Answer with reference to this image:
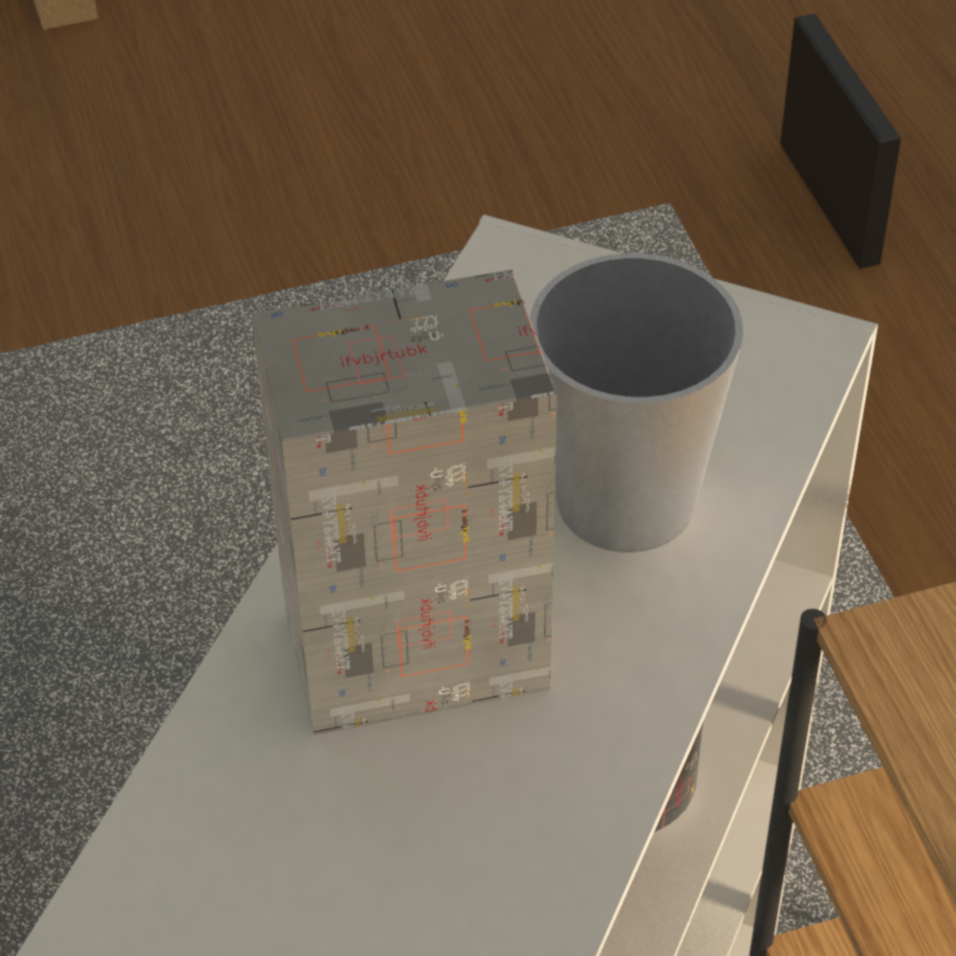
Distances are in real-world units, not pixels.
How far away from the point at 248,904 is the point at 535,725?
136 millimetres

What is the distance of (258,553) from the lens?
1.683 m

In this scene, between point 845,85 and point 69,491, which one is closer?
point 69,491

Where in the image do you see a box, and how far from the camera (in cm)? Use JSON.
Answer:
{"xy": [412, 496], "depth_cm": 82.1}

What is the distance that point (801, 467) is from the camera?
1.006 meters

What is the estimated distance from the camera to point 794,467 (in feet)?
3.303

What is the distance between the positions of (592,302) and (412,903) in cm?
26.0

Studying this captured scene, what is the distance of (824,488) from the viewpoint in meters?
1.150

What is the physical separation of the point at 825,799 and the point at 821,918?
1.048ft

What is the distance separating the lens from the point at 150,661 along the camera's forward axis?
5.307ft

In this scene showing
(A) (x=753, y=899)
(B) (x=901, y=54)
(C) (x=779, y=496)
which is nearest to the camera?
(C) (x=779, y=496)

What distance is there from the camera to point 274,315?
825mm

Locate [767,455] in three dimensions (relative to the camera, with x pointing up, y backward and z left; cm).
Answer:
(1.0, -101.1, -12.7)

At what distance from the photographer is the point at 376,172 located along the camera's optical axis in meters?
3.222

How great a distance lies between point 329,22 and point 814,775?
2.148m

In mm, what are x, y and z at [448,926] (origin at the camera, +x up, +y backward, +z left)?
(-167, -855, 11)

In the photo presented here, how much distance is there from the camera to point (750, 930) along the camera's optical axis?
1463 mm

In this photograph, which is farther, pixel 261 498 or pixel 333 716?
pixel 261 498
